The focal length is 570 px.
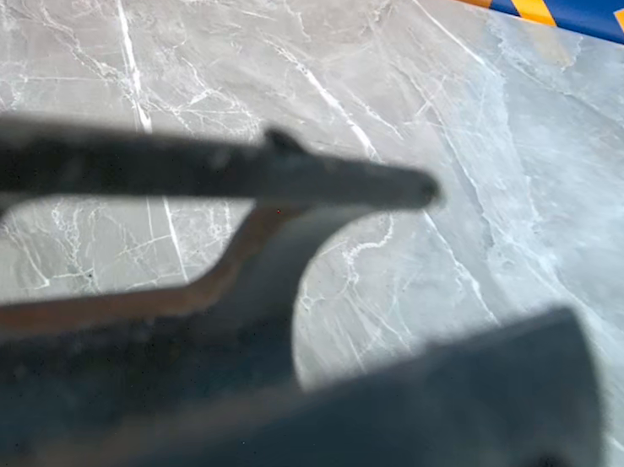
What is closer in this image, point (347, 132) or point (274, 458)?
point (274, 458)

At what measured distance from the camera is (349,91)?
15.08 inches

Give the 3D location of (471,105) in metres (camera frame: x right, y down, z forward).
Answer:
(0.102, -0.081, 0.390)

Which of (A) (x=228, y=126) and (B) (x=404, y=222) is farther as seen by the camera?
(A) (x=228, y=126)

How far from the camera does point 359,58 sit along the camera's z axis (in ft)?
1.337

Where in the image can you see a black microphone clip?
(120, 336)

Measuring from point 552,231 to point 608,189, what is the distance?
0.052 meters

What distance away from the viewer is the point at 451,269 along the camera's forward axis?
307 mm

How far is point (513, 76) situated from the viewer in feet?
1.359

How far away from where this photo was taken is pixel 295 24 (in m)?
0.425

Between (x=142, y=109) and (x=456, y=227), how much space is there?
0.653ft

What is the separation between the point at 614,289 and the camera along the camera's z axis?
12.36 inches

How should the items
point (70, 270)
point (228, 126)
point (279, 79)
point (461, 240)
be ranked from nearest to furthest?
point (70, 270) → point (461, 240) → point (228, 126) → point (279, 79)

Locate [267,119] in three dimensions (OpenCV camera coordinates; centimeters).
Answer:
(-3.0, -6.9, 35.9)

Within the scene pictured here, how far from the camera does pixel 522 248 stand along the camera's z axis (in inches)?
12.68

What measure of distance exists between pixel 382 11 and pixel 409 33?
0.105 ft

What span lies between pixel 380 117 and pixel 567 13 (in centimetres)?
22.4

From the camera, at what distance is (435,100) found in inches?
15.30
